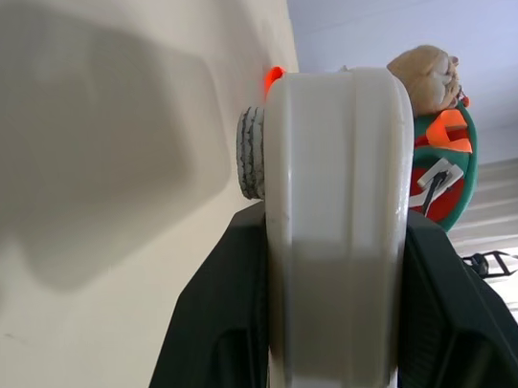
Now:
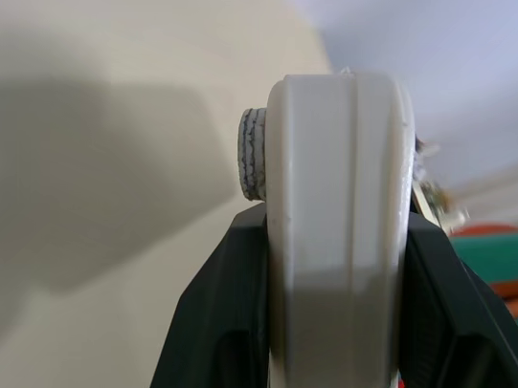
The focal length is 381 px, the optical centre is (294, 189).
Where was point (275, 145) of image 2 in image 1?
moved
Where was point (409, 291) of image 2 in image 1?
on the gripper
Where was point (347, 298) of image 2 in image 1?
moved
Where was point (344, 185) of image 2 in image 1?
moved
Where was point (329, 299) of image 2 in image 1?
moved
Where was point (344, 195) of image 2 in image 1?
moved
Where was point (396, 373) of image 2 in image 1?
on the gripper
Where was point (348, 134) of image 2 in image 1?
moved
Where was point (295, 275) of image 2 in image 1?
moved
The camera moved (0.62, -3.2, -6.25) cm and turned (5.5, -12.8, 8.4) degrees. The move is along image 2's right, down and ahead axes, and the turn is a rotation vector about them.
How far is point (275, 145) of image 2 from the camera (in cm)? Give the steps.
Same point in image 1: it moved, so can't triangulate
Depth: about 7.0 cm
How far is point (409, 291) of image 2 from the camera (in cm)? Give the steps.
Same point in image 1: it moves with the camera, so can't triangulate
Depth: about 6.9 cm
